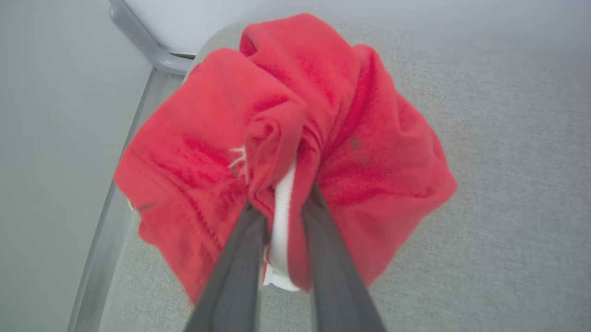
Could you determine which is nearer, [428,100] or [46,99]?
[428,100]

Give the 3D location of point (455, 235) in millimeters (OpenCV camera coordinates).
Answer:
(134, 63, 180)

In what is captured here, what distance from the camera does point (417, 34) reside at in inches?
10.10

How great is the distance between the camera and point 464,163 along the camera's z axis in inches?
7.79

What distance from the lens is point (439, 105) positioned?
21.9cm

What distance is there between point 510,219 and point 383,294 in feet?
0.41

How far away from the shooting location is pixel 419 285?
0.17 meters

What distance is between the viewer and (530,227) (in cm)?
17.6

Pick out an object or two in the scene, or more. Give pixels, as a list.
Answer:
- garment [370,151]

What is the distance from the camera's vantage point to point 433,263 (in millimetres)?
176

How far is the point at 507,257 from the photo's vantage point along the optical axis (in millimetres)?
172

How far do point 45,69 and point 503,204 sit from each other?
61.4cm

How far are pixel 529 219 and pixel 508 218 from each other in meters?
0.02

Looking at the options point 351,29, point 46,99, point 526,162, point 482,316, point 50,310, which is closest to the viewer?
point 482,316

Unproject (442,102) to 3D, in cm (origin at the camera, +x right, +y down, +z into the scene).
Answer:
(15.0, -5.8, 22.1)

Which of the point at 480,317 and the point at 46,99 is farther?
the point at 46,99

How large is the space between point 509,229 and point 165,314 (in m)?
0.31

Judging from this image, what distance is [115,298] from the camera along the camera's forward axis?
0.707 ft
